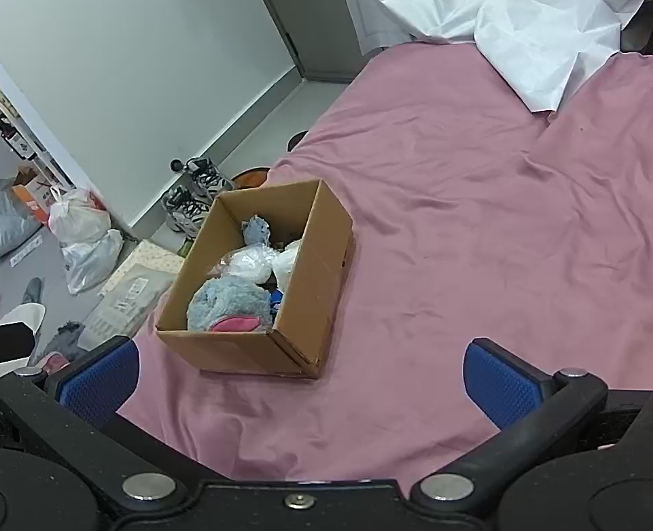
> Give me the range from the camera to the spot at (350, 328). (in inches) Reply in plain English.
The camera sees the spot at (350, 328) at a depth of 21.4 inches.
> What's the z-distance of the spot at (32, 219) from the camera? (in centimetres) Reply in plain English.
Measured from the camera, the spot at (32, 219) is 199.5 centimetres away.
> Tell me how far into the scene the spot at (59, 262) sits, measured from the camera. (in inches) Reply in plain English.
From where the picture was taken, the spot at (59, 262) is about 70.4 inches away.
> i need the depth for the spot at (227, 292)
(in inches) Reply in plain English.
Seen from the camera, the spot at (227, 292) lies at a depth of 20.6 inches.
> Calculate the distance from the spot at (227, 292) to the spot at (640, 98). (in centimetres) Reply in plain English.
The vector from the spot at (227, 292) to the spot at (640, 98) has a length of 57.6 centimetres.
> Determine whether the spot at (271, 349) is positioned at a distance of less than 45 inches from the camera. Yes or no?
Yes
